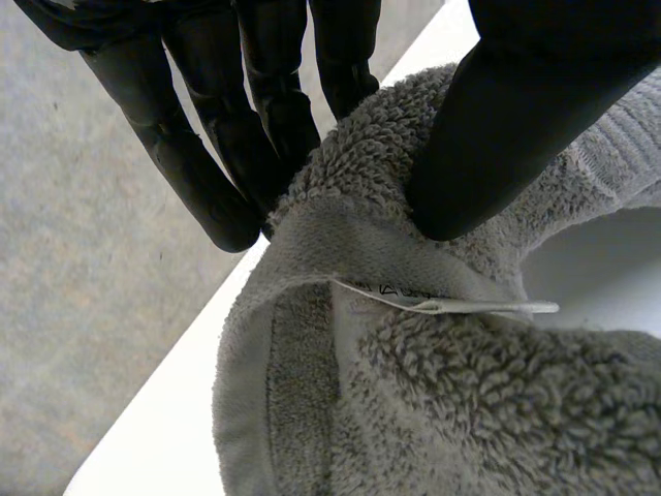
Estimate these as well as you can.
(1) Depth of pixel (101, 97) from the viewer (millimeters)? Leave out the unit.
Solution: 498
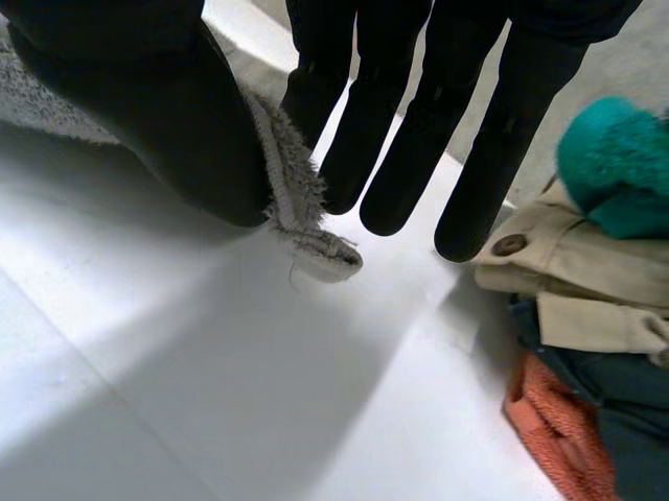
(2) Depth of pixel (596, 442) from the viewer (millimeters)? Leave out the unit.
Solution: 185
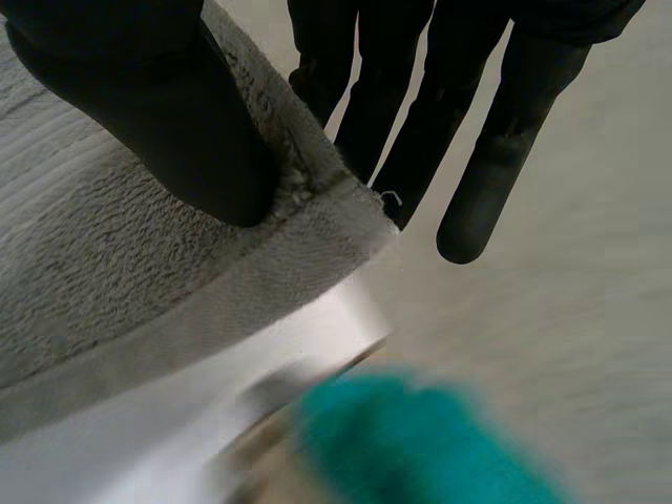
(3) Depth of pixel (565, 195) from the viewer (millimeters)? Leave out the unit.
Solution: 490
